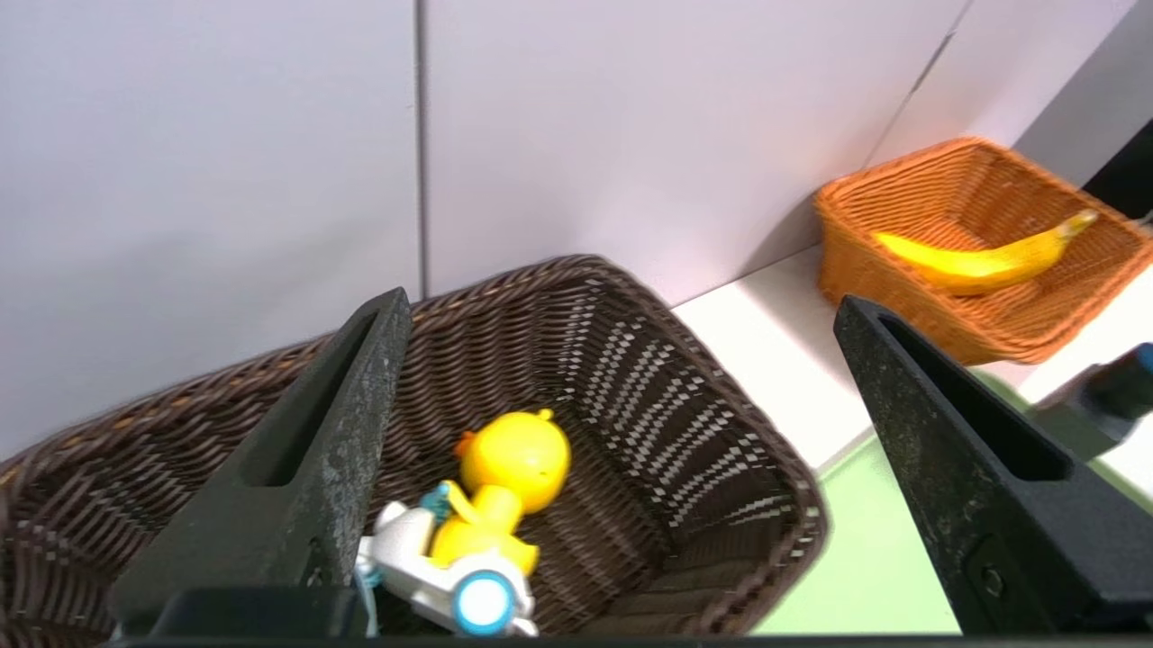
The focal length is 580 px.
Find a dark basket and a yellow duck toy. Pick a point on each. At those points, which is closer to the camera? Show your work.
Dark basket: pixel (678, 534), depth ≈ 32.7 cm
Yellow duck toy: pixel (514, 455), depth ≈ 28.8 cm
Comparison: 28.8 < 32.7
Closer: yellow duck toy
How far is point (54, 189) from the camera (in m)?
0.162
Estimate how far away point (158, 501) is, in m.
0.247
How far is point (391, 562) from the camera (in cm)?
25.1
